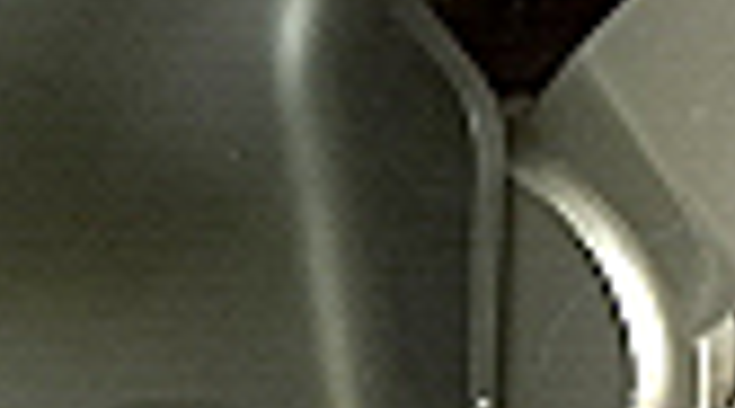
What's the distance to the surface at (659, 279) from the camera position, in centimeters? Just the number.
20.4
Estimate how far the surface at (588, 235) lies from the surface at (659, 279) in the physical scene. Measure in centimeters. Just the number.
2.1
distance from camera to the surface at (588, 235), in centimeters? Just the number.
20.7
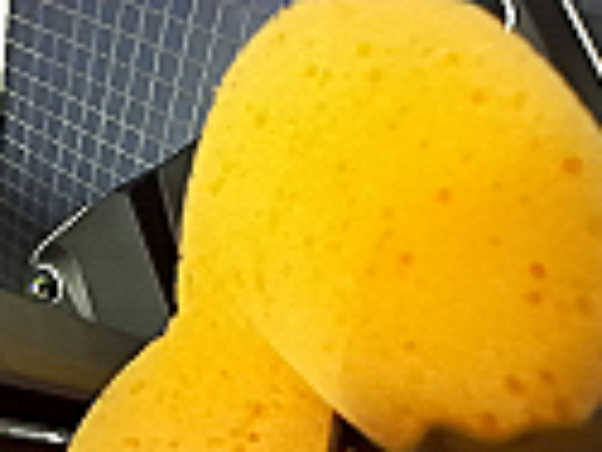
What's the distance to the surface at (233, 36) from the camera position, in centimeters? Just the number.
66.4
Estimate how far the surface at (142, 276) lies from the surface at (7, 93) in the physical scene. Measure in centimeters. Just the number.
74.7
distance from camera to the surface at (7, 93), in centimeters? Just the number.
93.1
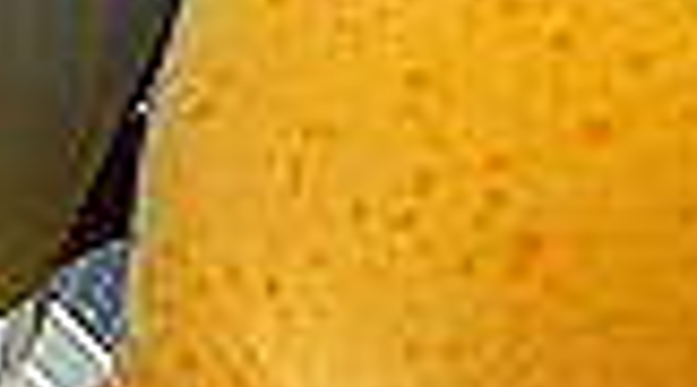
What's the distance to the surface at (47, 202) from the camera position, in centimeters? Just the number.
14.4
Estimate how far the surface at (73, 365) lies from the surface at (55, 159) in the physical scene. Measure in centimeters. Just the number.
97.5
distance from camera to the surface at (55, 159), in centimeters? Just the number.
14.6
